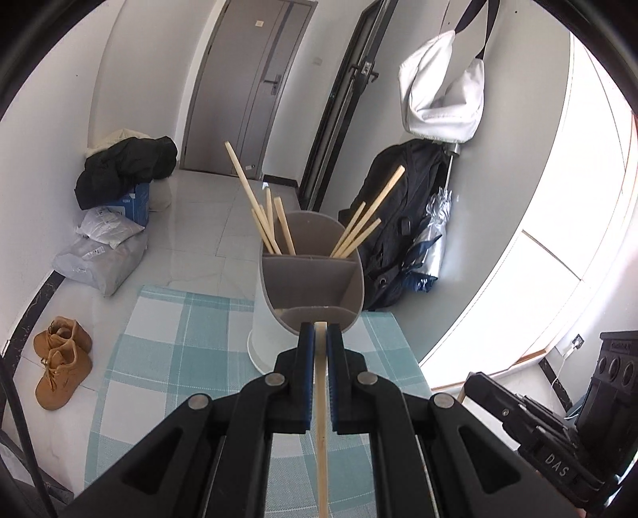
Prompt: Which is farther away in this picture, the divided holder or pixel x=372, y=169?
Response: pixel x=372, y=169

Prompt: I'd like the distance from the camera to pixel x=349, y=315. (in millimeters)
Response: 244

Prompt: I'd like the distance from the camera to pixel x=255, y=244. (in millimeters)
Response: 1318

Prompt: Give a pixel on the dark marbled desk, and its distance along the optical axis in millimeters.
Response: Not in view

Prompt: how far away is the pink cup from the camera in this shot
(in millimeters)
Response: Not visible

